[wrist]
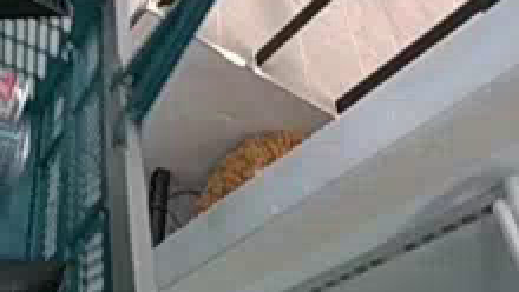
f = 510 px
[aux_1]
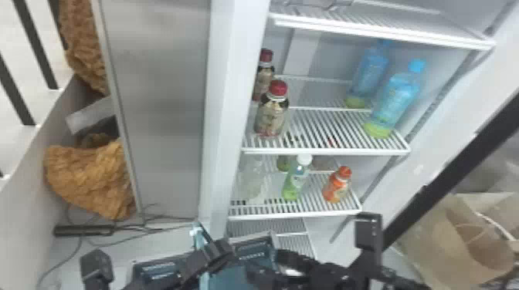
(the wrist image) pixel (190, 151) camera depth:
56 inches.
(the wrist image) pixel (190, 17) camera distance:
10 inches.
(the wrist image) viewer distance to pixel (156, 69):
11 inches.
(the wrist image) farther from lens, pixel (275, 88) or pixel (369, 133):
Pixel (275, 88).
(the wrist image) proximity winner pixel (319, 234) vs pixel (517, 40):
Pixel (517, 40).
